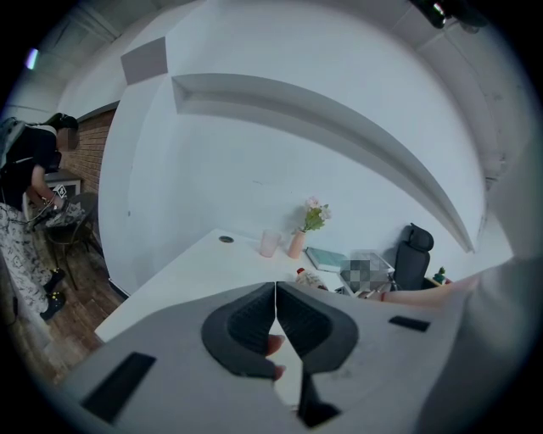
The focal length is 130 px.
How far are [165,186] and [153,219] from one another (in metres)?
0.225

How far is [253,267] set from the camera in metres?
0.423

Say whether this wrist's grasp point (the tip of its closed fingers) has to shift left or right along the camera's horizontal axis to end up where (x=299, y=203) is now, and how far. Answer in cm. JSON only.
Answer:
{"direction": "right", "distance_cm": 13.0}

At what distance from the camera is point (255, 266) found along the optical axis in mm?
433

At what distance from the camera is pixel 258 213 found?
2.130 ft

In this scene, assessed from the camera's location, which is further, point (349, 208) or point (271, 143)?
point (349, 208)

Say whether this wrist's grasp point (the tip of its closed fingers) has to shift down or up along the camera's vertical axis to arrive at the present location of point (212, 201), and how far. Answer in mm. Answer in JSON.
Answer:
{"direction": "up", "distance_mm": 136}

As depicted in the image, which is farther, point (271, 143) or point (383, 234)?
point (383, 234)

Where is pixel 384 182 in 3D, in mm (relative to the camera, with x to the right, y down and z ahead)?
(695, -213, 626)

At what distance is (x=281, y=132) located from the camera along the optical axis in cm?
57.1

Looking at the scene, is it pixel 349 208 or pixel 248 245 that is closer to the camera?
pixel 248 245

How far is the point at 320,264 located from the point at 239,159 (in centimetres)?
62.6

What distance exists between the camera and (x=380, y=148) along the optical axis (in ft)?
1.902

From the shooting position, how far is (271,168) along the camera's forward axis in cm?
60.7

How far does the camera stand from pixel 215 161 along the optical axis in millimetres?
594

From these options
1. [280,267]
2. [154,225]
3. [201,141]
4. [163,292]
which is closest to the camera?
[163,292]

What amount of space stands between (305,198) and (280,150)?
0.273 m

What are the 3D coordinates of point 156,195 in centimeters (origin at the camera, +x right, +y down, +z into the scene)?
(-68.9, -12.9, 60.5)

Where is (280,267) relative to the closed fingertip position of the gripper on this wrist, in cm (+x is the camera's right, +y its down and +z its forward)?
(2.4, 14.2, 36.4)

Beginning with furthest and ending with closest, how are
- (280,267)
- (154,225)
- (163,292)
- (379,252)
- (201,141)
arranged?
(379,252) > (154,225) > (201,141) > (280,267) > (163,292)

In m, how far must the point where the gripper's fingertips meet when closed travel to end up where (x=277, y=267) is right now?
0.384

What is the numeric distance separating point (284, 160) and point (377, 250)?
0.836 meters

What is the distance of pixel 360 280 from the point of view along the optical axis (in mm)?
203

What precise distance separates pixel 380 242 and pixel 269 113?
103.3 cm

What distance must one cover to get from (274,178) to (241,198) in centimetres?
19.5

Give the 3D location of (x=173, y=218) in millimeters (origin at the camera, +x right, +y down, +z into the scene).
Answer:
(-581, 7, 645)

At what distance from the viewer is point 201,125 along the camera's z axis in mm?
552
